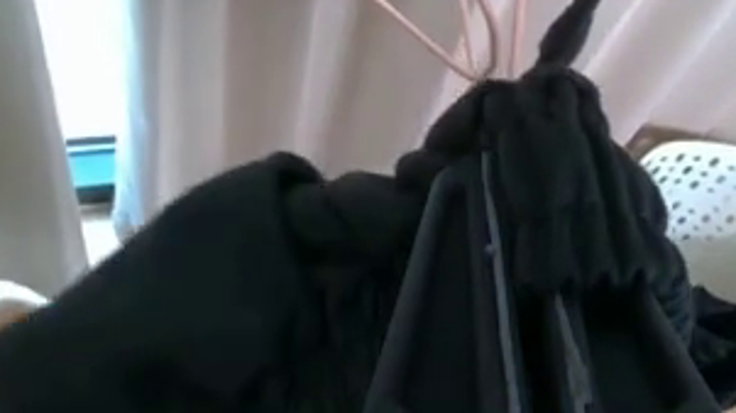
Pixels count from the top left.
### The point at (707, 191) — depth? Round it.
140 centimetres

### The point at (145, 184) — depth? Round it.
103 centimetres

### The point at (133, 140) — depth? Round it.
96 centimetres

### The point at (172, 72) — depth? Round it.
86 centimetres

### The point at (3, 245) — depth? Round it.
112 centimetres

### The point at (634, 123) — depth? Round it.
126 centimetres

